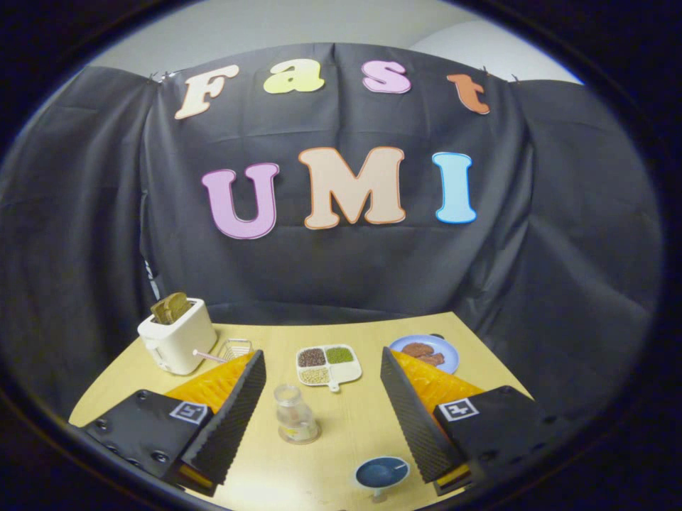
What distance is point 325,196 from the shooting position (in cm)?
75.1

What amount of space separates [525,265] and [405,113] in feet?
2.944

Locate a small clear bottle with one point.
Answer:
[296, 414]

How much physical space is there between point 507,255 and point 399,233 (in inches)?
21.73

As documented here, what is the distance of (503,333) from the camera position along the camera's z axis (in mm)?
907

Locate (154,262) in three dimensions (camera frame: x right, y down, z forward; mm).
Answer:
(-776, 26, 745)

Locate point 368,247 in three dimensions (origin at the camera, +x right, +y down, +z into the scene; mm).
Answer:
(96, -33, 809)

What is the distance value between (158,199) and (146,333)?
0.632 m

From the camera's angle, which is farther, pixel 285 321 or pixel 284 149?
pixel 285 321

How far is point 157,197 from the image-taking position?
684mm

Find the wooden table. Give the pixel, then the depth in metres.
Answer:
(349,426), 0.324 metres

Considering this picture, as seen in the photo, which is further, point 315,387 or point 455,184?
point 455,184

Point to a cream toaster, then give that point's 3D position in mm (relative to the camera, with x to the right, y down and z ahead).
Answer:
(175, 345), at (-372, 230, 391)

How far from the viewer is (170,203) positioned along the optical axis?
2.296 feet

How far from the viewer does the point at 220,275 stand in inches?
31.02

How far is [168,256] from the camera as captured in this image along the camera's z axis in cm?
74.6

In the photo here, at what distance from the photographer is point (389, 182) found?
758mm

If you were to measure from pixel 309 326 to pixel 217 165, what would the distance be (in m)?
0.720

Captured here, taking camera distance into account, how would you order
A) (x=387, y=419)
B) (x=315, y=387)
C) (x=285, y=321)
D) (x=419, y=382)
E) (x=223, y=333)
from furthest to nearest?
1. (x=285, y=321)
2. (x=223, y=333)
3. (x=315, y=387)
4. (x=387, y=419)
5. (x=419, y=382)

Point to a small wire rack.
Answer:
[234, 348]

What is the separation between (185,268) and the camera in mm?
769
